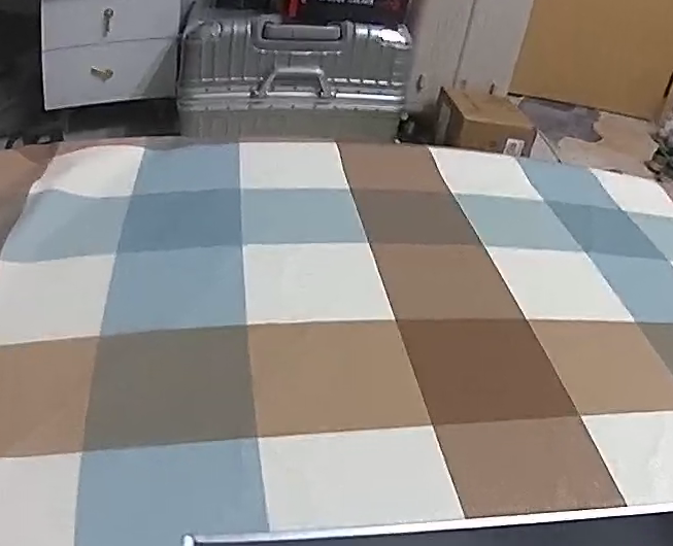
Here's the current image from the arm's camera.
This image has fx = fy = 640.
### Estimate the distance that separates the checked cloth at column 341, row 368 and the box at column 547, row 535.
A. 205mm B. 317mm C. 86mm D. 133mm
D.

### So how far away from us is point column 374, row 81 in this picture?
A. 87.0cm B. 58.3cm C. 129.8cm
C.

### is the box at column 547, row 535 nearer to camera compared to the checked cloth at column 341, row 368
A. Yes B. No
A.

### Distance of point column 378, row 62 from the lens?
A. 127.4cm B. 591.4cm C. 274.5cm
A.

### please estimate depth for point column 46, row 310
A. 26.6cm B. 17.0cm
A.

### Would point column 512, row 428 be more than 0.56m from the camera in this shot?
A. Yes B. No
B.

